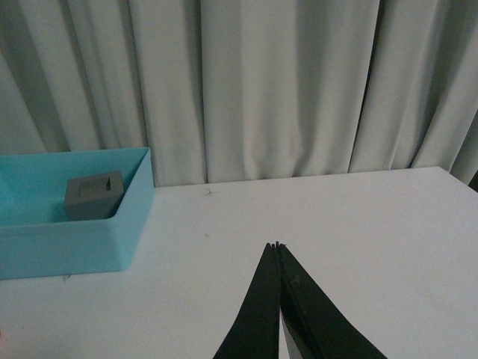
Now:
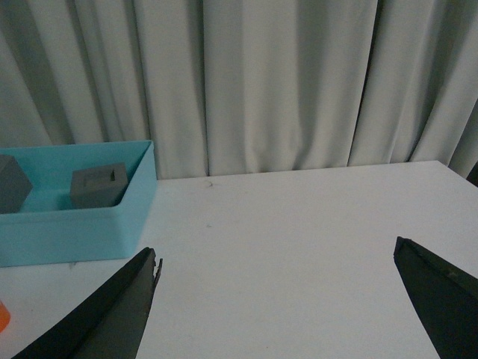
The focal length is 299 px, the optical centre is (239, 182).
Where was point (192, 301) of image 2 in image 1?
[190, 316]
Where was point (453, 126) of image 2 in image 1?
[455, 132]
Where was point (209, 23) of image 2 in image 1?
[207, 29]
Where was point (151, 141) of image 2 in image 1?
[148, 148]
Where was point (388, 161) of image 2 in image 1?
[389, 168]
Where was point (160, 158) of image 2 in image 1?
[158, 166]
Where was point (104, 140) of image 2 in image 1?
[100, 147]
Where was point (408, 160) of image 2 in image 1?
[410, 166]
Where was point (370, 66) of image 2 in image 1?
[371, 72]
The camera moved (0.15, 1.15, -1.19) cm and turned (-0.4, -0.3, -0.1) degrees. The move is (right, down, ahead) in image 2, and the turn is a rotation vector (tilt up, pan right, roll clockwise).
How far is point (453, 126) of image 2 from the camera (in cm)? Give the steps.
Match in image 1: (455, 132)
Lens distortion: small
With the camera's turn undone = (455, 132) rotated by (0.4, 0.3, 0.1) degrees = (458, 130)
Shift in x = 458 - 453 = 5 px, too small to triangulate
Depth by eye ≈ 66.4 cm
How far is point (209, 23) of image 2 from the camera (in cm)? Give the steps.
Match in image 1: (207, 29)
Lens distortion: small
With the camera's turn undone = (207, 29) rotated by (0.4, 0.3, 0.1) degrees = (209, 26)
Shift in y = 26 - 23 = 3 px, too small to triangulate
Depth by eye ≈ 49.8 cm
